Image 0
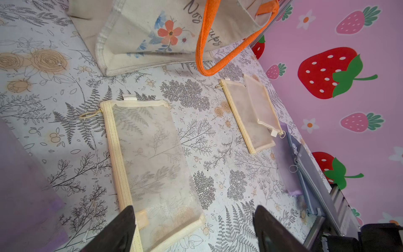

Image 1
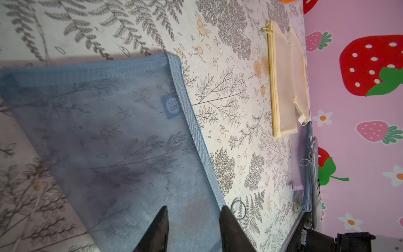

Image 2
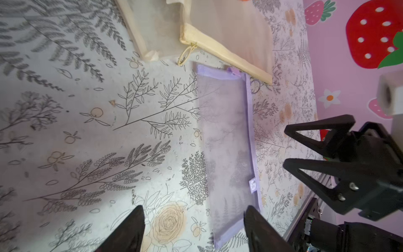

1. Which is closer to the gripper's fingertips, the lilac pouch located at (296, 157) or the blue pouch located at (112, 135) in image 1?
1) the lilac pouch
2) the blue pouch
2
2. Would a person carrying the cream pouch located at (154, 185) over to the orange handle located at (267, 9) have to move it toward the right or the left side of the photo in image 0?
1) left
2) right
2
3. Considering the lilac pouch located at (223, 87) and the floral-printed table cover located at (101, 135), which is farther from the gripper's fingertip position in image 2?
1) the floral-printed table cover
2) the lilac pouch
2
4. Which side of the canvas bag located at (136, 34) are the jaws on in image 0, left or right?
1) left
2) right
2
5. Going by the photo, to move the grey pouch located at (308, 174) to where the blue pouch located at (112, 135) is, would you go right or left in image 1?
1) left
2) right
1
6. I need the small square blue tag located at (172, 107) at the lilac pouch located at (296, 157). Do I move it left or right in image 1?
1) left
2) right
2
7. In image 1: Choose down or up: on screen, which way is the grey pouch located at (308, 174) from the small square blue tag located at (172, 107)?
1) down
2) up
1
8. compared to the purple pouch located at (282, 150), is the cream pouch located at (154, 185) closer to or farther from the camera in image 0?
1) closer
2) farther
1
